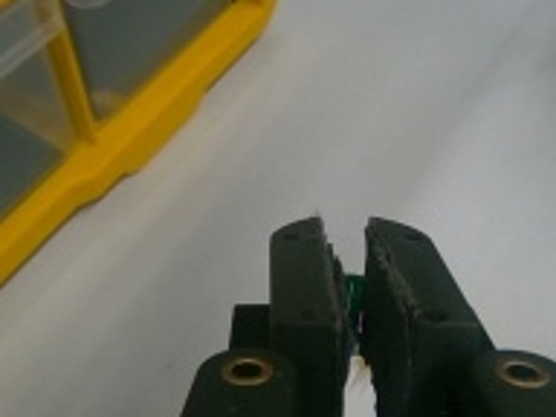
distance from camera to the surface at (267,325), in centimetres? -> approx. 9.1 cm
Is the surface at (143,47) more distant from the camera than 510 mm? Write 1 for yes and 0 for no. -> 0
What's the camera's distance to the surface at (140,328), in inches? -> approx. 9.6 in
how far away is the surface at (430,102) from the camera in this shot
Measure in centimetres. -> approx. 32.9 cm
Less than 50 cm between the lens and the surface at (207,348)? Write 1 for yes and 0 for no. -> 1
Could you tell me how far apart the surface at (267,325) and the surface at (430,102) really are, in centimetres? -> approx. 26.1 cm
